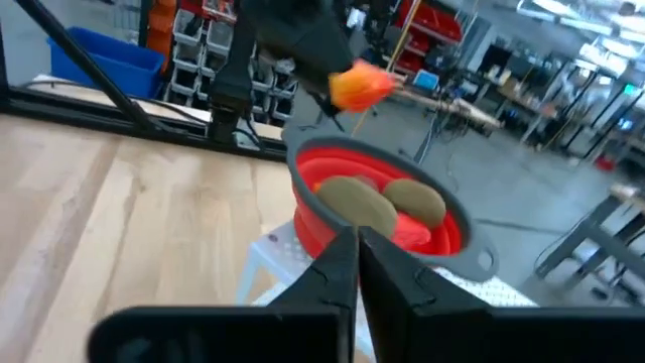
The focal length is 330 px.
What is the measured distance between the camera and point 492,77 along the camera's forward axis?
5278 millimetres

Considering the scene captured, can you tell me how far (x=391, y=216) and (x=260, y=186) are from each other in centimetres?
42.2

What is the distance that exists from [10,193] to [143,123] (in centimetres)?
24.1

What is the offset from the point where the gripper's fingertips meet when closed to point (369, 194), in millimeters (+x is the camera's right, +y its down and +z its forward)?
(25, -11, 147)

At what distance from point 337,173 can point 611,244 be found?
10.185 ft

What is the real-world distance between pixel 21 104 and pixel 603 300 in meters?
3.549

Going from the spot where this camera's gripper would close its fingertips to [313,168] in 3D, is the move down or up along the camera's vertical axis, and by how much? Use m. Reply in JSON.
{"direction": "up", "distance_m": 0.036}

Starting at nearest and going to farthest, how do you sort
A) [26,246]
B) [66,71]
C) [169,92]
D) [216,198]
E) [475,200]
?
[26,246]
[216,198]
[66,71]
[169,92]
[475,200]

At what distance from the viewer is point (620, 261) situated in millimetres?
2478

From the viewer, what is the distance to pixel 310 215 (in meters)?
0.267

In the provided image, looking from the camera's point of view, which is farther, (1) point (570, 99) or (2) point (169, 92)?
(1) point (570, 99)

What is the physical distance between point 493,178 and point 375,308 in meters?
4.573

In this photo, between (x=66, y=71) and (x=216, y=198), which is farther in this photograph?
(x=66, y=71)

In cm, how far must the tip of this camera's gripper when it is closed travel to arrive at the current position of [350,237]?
1.7

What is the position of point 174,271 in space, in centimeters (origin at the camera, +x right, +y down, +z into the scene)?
(-18.9, 11.1, 41.2)

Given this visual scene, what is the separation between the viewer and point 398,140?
161.59 inches

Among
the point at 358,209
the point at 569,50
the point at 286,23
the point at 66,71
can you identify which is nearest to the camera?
the point at 286,23

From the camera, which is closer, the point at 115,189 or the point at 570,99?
the point at 115,189

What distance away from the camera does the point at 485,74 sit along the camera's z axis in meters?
5.291

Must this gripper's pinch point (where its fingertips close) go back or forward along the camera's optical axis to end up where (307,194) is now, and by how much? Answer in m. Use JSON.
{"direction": "forward", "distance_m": 0.150}

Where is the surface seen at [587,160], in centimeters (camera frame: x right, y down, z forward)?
(425.7, -38.4, 522.5)

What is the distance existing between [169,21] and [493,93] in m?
4.988

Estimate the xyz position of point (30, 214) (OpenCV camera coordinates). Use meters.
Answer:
(-0.367, 0.037, 0.404)

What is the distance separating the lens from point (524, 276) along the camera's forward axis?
8.049 feet

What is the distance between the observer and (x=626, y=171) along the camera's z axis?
4.995 m

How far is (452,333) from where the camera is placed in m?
0.042

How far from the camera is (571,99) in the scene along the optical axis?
505.1 centimetres
